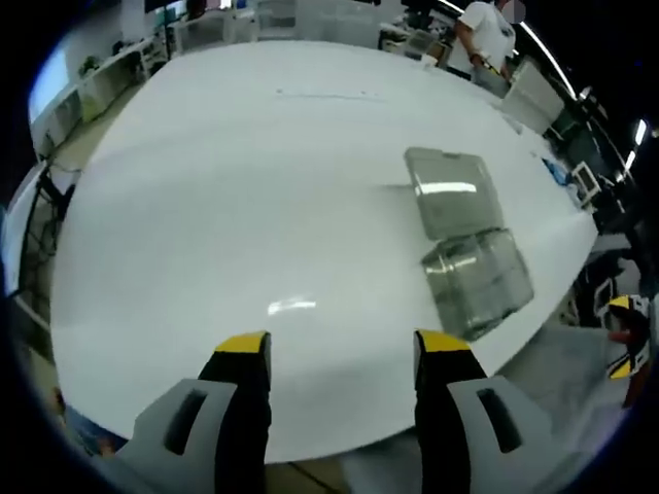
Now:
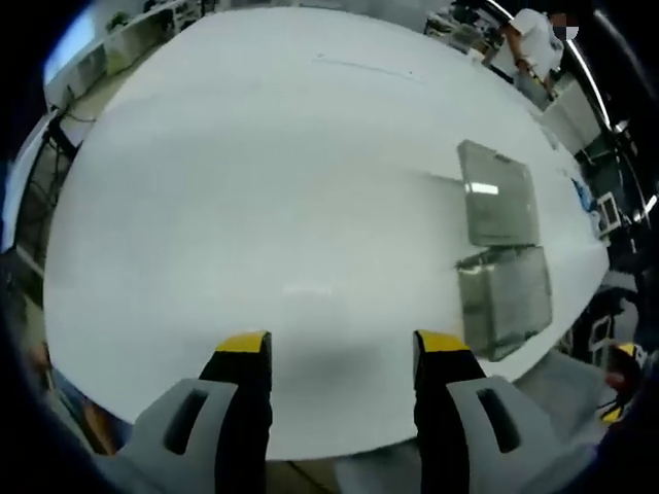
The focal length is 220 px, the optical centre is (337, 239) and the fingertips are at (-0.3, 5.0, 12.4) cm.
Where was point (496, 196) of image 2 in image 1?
[450, 191]
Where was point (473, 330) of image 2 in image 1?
[447, 317]
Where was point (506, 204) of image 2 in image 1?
[460, 197]
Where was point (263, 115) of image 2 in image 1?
[234, 155]
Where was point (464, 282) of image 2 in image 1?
[432, 275]
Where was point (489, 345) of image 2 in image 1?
[467, 328]
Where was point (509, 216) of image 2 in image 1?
[466, 207]
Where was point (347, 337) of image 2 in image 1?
[330, 340]
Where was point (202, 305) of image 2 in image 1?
[199, 330]
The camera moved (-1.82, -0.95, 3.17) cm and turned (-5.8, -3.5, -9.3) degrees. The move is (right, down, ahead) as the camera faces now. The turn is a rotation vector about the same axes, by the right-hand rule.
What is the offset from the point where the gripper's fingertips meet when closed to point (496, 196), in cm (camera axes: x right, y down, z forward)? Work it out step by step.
In image 1: (450, 191)
Lens distortion: too large to triangulate
Estimated depth ≈ 20.7 cm
Right of the camera ≈ 18.9 cm
Down from the camera ≈ -5.2 cm
From the fingertips = (right, down, depth) − fingertips = (18.9, -5.2, 20.7) − (-0.3, 5.0, 12.4) = (19.2, -10.2, 8.3) cm
Would closing now pinch that exact spot? no
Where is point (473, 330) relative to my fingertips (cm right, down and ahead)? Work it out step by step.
In image 1: (447, 317)
Lens distortion: too large to triangulate
Estimated depth ≈ 18.4 cm
Right of the camera ≈ 14.2 cm
Down from the camera ≈ 9.6 cm
From the fingertips = (right, down, depth) − fingertips = (14.2, 9.6, 18.4) − (-0.3, 5.0, 12.4) = (14.5, 4.6, 6.0) cm
Would closing now pinch that exact spot? no
